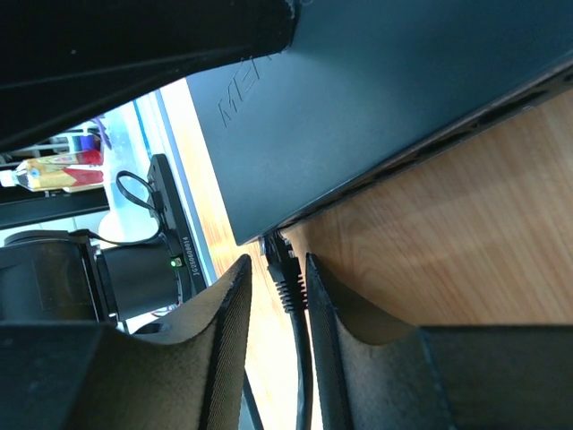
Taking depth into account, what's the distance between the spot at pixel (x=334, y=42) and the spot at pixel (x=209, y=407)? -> about 3.2 inches
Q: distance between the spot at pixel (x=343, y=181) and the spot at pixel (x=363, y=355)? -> about 2.0 inches
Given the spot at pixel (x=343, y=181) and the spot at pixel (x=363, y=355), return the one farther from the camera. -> the spot at pixel (x=343, y=181)
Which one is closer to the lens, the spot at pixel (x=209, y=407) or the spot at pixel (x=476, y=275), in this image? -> the spot at pixel (x=209, y=407)
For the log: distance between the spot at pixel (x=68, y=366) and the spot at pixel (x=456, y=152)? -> about 3.5 inches
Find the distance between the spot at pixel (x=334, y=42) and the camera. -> about 3.1 inches
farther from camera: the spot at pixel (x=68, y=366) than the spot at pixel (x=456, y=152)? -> no
